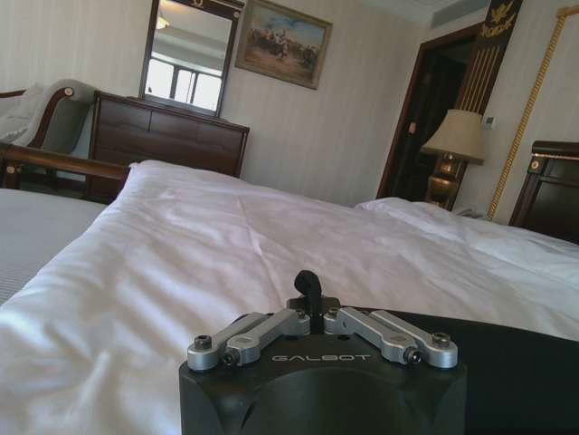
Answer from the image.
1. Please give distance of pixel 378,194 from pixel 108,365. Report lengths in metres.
3.73 meters
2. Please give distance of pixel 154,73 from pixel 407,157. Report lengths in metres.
2.54 meters
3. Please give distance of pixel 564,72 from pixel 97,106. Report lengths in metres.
3.07 meters
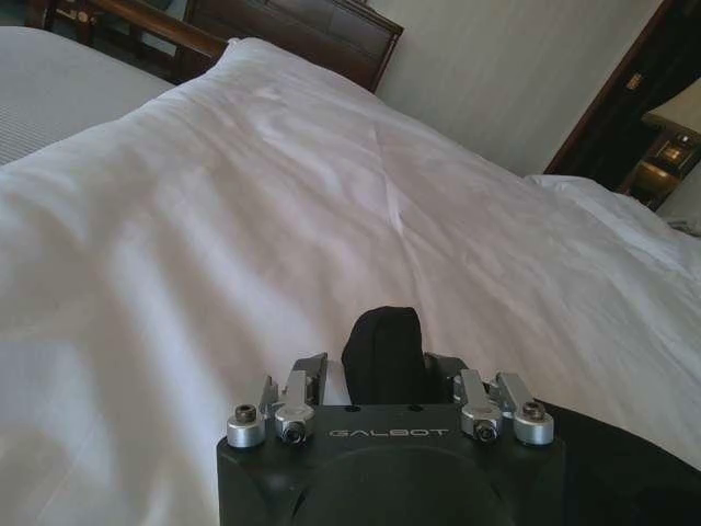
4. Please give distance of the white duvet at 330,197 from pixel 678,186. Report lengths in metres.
2.54 meters
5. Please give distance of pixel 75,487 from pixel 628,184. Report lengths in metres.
2.69 meters
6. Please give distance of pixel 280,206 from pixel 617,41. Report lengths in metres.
3.58 meters
